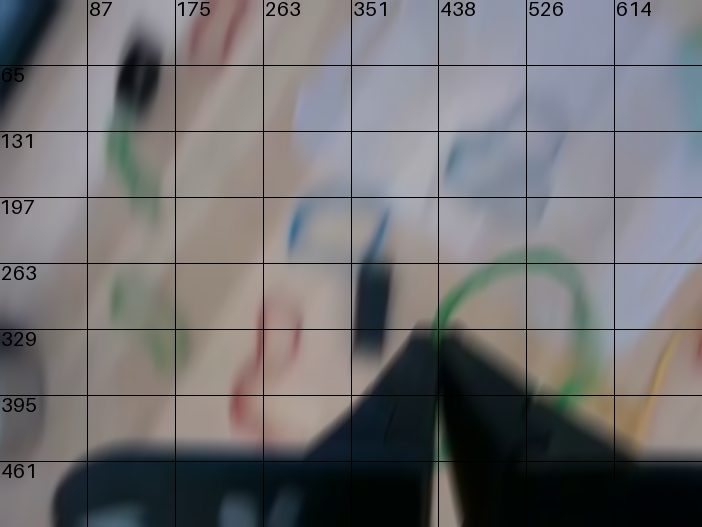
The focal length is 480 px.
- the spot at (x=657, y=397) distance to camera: 26.6 centimeters.
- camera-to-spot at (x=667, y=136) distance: 27.5 centimeters.
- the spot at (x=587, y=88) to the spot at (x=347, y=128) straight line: 15.4 centimeters.
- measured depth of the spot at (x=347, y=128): 31.9 centimeters.
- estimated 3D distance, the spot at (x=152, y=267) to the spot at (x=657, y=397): 33.8 centimeters.
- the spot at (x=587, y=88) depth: 28.6 centimeters.
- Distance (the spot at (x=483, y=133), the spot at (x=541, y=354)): 14.2 centimeters.
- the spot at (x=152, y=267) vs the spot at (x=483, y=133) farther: The spot at (x=152, y=267).
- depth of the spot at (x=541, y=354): 28.2 centimeters.
